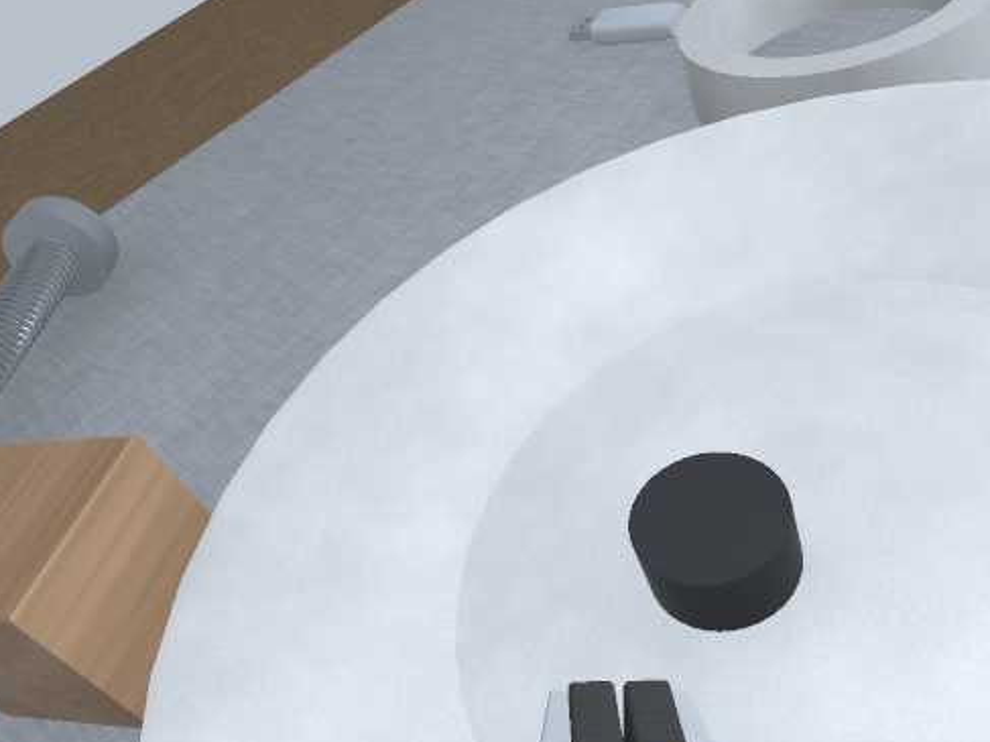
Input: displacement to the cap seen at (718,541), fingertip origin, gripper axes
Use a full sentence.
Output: My fingers reach the cap seen at (718,541) once I move 2.0 cm to the right, 1.4 cm up and 3.5 cm forward.
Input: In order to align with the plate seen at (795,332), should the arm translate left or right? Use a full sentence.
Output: Compared with the jaws, the plate seen at (795,332) is off to the right.
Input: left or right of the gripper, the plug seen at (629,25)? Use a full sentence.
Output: The side of the gripper that the plug seen at (629,25) is on is the right.
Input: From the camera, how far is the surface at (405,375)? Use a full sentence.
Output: The range from the camera to the surface at (405,375) is 22.2 cm.
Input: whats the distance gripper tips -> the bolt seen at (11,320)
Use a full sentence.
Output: The Euclidean distance from the gripper fingertips to the bolt seen at (11,320) is 27.0 cm.
